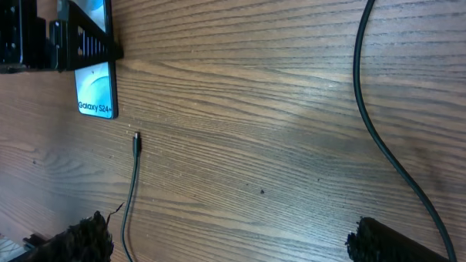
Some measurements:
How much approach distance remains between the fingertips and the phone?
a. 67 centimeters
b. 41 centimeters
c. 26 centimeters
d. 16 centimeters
c
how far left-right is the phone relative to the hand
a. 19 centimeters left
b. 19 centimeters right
a
